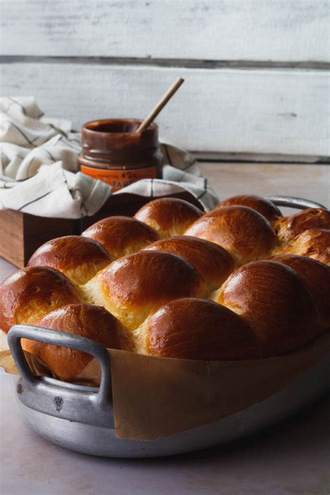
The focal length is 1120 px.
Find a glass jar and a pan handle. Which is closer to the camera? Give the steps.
Glass jar: at (120, 152), depth ≈ 114.8 cm
Pan handle: at (63, 343), depth ≈ 70.6 cm
Comparison: 70.6 < 114.8
Answer: pan handle
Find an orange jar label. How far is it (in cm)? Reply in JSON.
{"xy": [120, 175], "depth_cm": 115.4}
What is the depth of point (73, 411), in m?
0.732
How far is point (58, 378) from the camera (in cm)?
74.6
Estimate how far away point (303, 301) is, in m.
0.783
